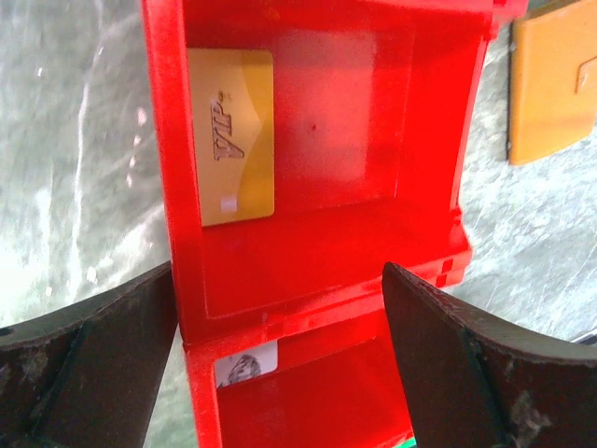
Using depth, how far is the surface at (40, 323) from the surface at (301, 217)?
approximately 13.3 cm
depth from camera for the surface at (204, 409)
approximately 14.3 cm
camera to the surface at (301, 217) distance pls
approximately 19.8 cm
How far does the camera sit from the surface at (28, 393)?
approximately 6.4 cm
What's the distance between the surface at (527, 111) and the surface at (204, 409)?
approximately 28.0 cm
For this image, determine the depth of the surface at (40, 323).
approximately 8.3 cm
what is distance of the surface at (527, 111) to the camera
approximately 26.0 cm
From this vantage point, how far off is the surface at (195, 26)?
approximately 14.5 cm
